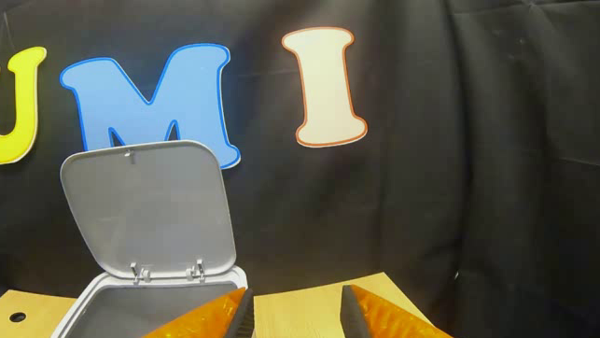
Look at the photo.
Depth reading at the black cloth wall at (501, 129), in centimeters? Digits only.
61.4
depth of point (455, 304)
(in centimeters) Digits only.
75.4
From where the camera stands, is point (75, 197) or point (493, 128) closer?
point (75, 197)
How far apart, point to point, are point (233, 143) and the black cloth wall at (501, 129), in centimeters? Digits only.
63.1
